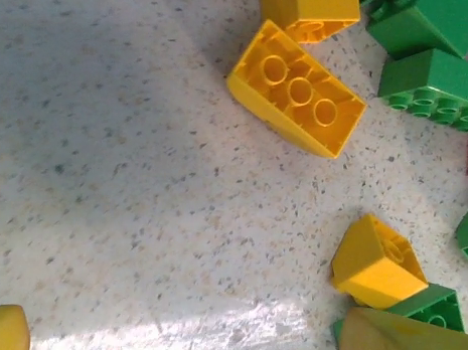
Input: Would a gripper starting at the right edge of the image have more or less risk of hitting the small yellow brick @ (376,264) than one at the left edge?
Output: more
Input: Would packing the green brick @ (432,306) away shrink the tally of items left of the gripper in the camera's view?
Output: no
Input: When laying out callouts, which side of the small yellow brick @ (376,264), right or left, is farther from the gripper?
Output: right
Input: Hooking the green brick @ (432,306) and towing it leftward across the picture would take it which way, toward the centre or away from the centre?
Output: toward the centre
